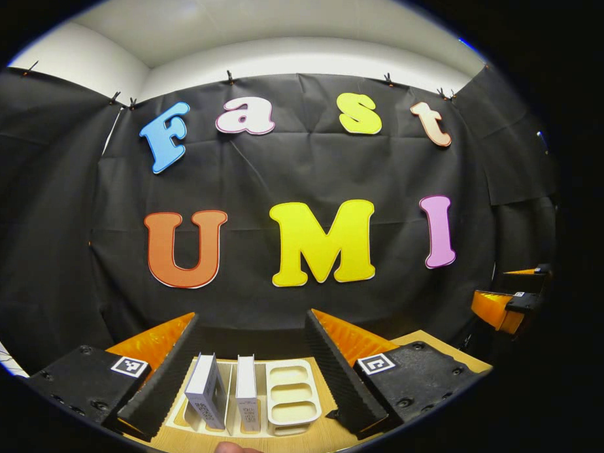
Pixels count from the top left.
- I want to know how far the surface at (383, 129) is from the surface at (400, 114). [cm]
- roughly 13.4 centimeters
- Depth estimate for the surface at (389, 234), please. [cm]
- The depth is 67.8 centimeters.
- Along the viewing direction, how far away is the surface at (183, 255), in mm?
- Close to 569 millimeters.
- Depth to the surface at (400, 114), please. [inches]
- Roughly 27.1 inches.
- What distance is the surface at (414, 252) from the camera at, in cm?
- Estimated at 66.5 centimeters.
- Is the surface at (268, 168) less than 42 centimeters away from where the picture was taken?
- no
